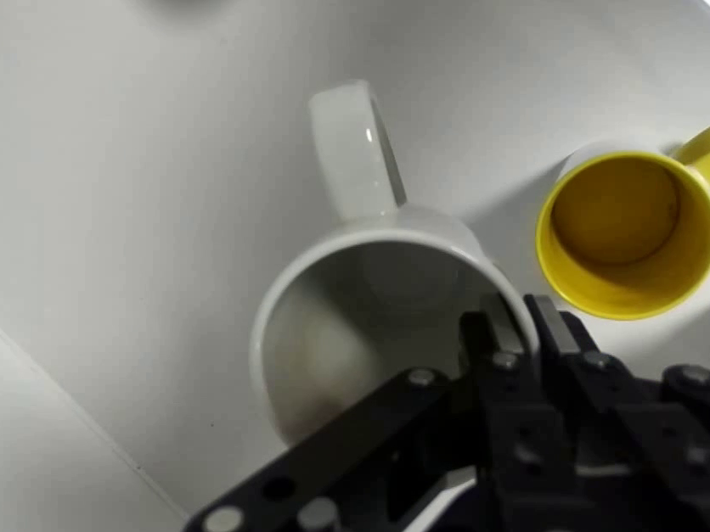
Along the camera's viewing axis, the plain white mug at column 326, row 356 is 19.2cm out.
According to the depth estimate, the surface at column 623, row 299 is 29.1cm from the camera.
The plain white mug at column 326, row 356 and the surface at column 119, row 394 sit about 41.1cm from each other.
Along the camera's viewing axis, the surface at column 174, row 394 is 51.7cm out.
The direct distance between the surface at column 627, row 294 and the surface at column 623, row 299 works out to 0.9cm.
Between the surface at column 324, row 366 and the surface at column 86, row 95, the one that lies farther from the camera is the surface at column 86, row 95.
